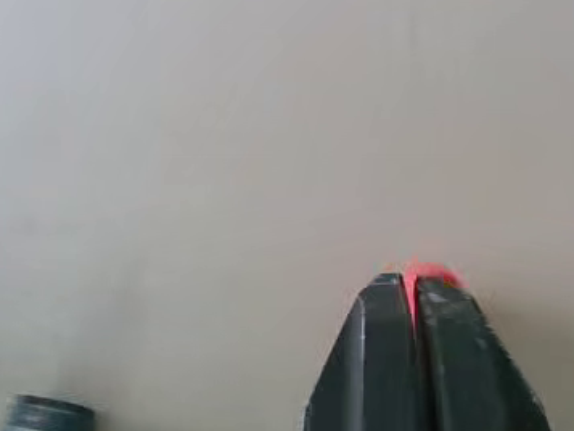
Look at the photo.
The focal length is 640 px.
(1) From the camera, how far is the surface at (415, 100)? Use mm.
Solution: 204 millimeters
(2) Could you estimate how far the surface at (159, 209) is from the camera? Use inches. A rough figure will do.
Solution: 8 inches
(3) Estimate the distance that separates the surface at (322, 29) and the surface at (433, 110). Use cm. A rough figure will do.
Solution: 5 centimeters
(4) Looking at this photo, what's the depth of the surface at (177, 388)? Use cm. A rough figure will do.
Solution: 17 centimeters
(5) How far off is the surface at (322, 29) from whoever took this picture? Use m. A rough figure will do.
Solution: 0.22 meters
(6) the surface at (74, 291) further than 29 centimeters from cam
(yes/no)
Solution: no
